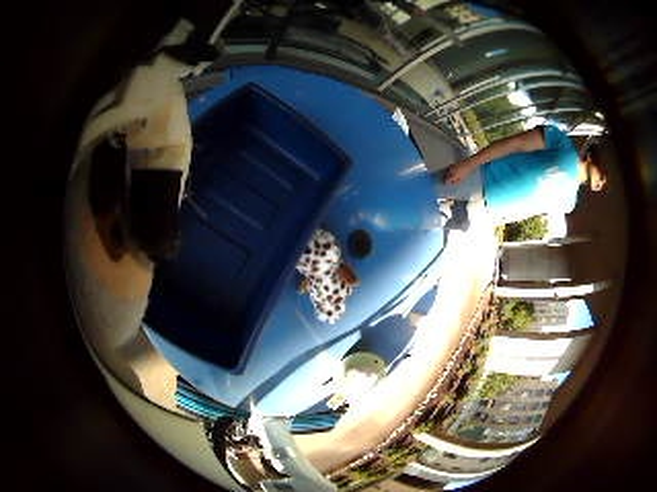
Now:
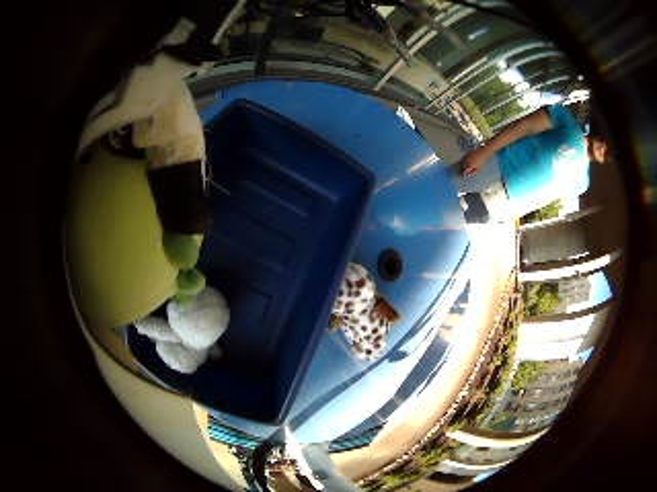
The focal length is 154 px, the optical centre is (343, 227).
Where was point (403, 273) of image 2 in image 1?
[371, 255]
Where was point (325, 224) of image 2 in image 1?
[306, 198]
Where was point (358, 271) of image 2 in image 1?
[326, 236]
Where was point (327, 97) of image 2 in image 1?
[327, 91]
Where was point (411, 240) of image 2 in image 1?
[383, 228]
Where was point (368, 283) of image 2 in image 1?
[334, 247]
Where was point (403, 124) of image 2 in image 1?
[395, 125]
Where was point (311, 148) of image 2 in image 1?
[302, 132]
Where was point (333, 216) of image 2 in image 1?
[314, 193]
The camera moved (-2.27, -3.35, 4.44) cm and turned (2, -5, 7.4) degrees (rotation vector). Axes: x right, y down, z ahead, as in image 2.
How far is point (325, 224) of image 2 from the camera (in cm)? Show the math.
Same point in image 1: (306, 198)
Lens distortion: small
Corrected for the turn = (306, 198) rotated by (-2, 5, -7.4) degrees = (317, 208)
Parallax in y = 208 − 224 = -16 px
Pixels from centre = 208 − 227 = -19 px
Depth = (focal length × move down − pixels from centre × move ahead) / parallax = (154 × (-3.35) − (-19) × 4.44) / (-16) = (-515.9 − (-84.36)) / (-16) = -431.54 / (-16) = 27.0 cm
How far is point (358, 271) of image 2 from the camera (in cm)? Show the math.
Same point in image 1: (326, 236)
Lens distortion: small
Corrected for the turn = (326, 236) rotated by (-2, 5, -7.4) degrees = (341, 243)
Parallax in y = 243 − 271 = -28 px
Pixels from centre = 243 − 227 = 16 px
Depth = (focal length × move down − pixels from centre × move ahead) / parallax = (154 × (-3.35) − 16 × 4.44) / (-28) = (-515.9 − 71.04) / (-28) = -586.94 / (-28) = 21.0 cm
